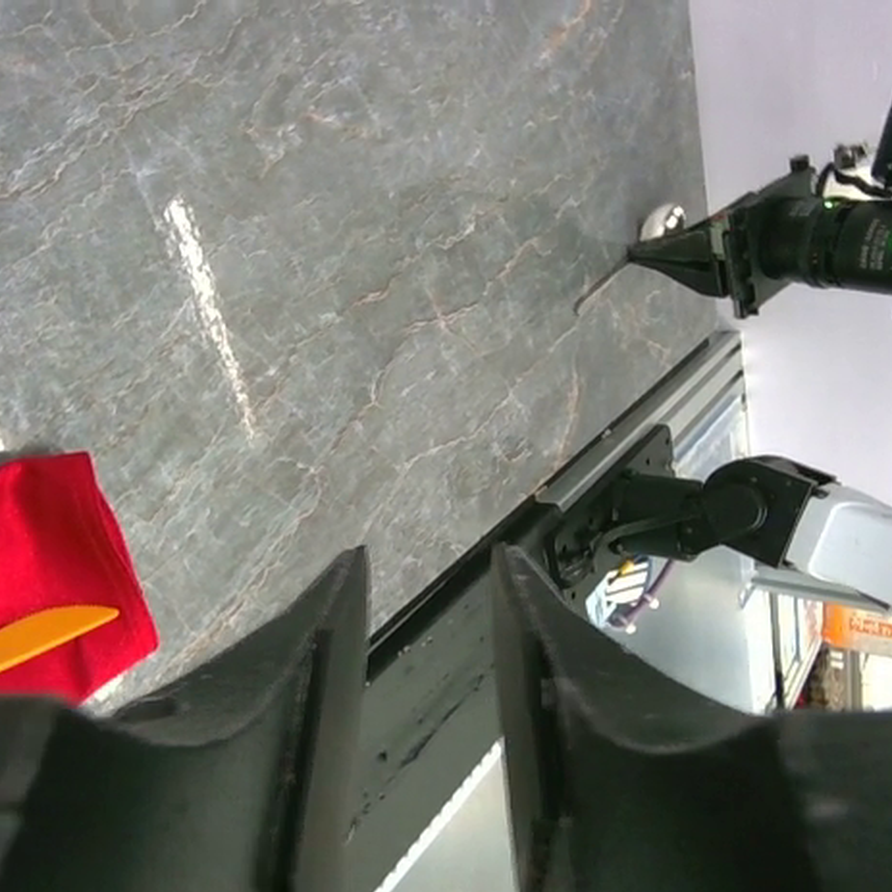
Does the end effector need a leftward or rightward shift to align with the orange utensil? Return JSON.
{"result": "left"}
Please find the distance between the red cloth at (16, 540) and the gripper's fingertips. (in m) Return JSON.
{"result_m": 0.170}
Along the viewing direction, how far away is the orange utensil? (in m) Return JSON.
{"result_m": 0.249}
